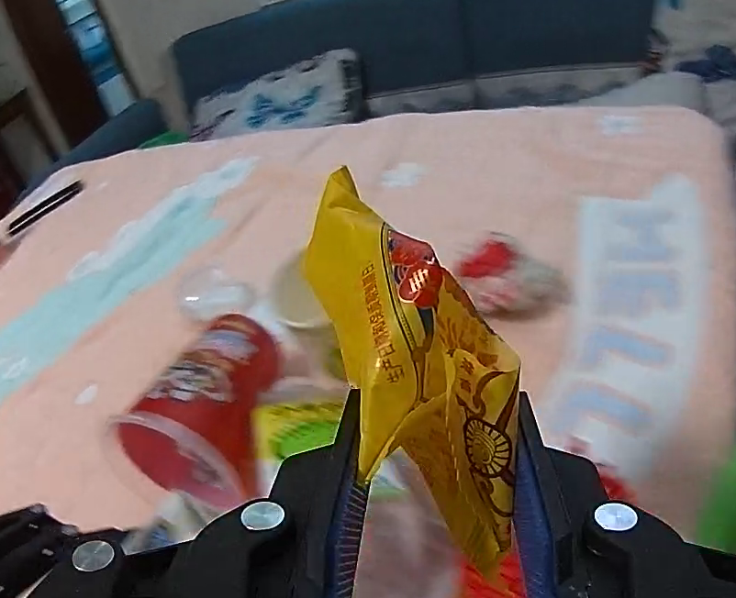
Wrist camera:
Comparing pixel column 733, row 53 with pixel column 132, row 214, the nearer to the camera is pixel column 132, row 214.
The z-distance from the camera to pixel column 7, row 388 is nineteen inches.
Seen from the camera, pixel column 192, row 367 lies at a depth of twelve inches.
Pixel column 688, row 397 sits ten inches from the camera.
